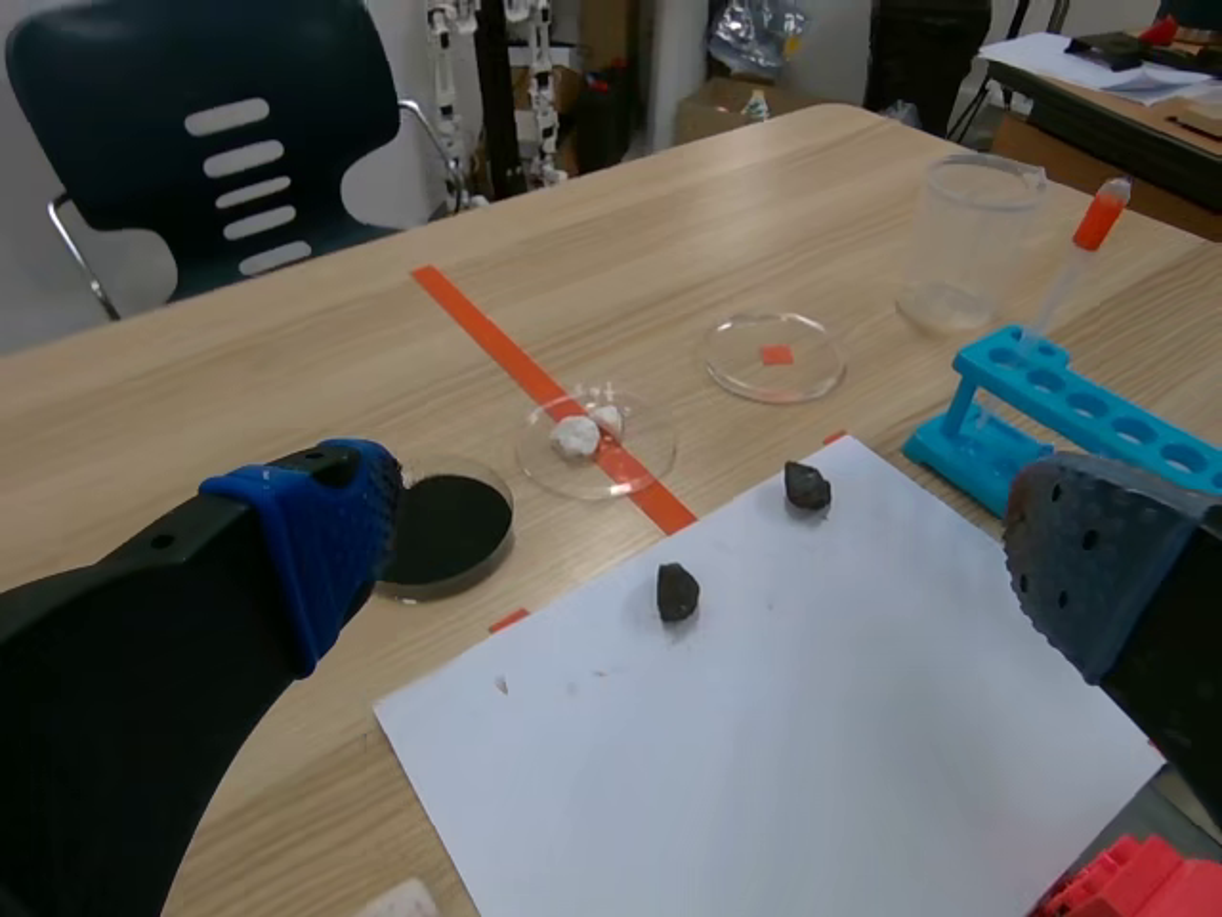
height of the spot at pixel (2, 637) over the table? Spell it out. two hundred forty-eight millimetres
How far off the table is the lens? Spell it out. two hundred ninety-six millimetres
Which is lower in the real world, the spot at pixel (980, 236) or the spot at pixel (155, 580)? the spot at pixel (980, 236)
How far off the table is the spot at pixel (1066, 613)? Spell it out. two hundred sixteen millimetres
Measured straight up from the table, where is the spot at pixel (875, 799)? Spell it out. zero millimetres
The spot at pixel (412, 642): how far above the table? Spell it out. zero millimetres
